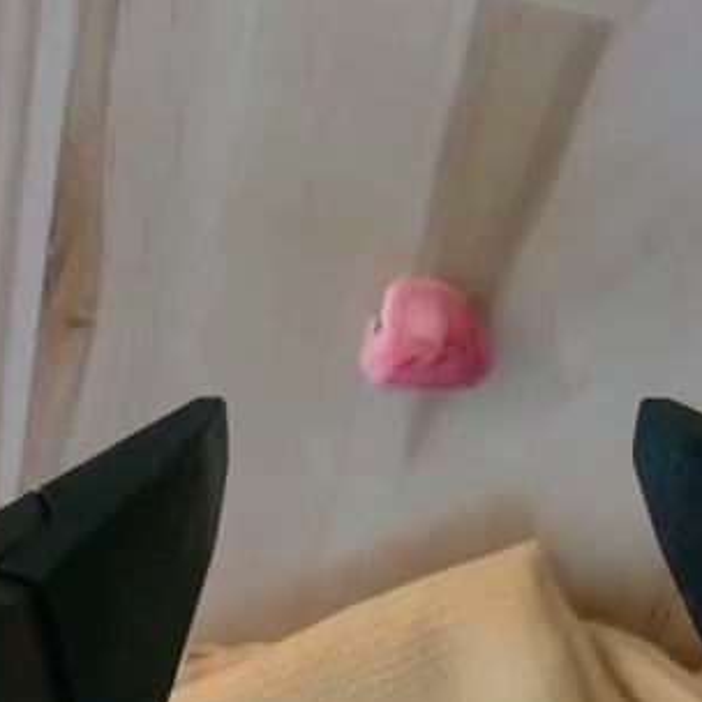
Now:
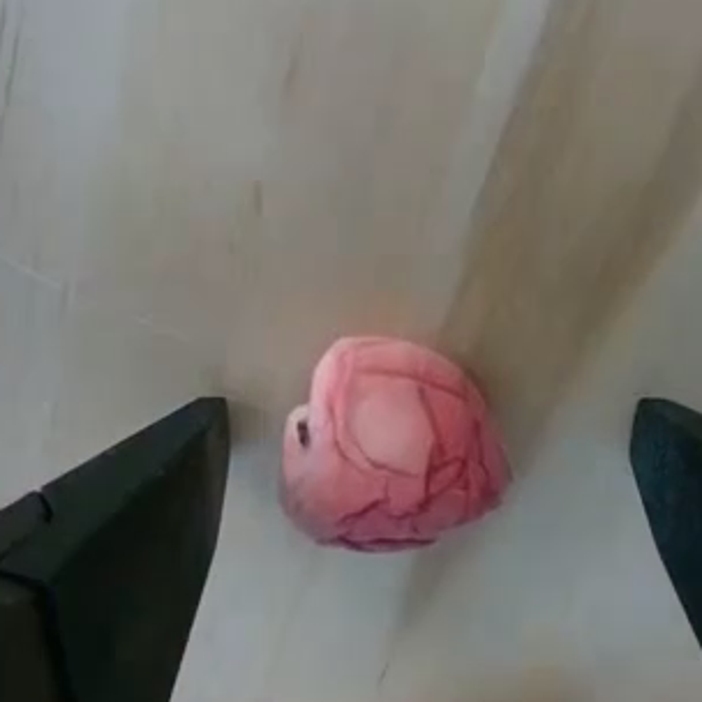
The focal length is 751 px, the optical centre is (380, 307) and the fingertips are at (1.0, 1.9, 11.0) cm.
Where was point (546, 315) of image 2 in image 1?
[481, 253]
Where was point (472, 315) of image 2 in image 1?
[435, 250]
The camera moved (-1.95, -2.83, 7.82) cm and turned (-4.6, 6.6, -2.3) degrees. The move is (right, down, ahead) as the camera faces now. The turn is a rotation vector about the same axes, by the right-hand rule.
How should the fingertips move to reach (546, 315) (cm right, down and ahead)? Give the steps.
Match in image 1: (481, 253)
Lens distortion: small
Corrected for the turn = (481, 253) rotated by (4.6, -6.6, 2.3) degrees = (398, 195)
Parallax in x = 398 − 546 = -148 px
Pixels from centre = 398 − 380 = 18 px
Depth = (focal length × move right − pixels from centre × move ahead) ÷ parallax = (751 × (-1.95) − 18 × 7.82) ÷ (-148) = (-1464.45 − 140.76) ÷ (-148) = -1605.21 ÷ (-148) = 10.8 cm
Right of the camera = (x − centre x) × depth ÷ focal length = (546 − 380) × 10.8 ÷ 751 = 2.4 cm
Down from the camera = (y − centre y) × depth ÷ focal length = (315 − 307) × 10.8 ÷ 751 = 0.1 cm
From the fingertips = (right, down, depth) − fingertips = (2.4, 0.1, 10.8) − (1.0, 1.9, 11.0) = (1.4, -1.8, -0.2) cm
Between the fingers? maybe
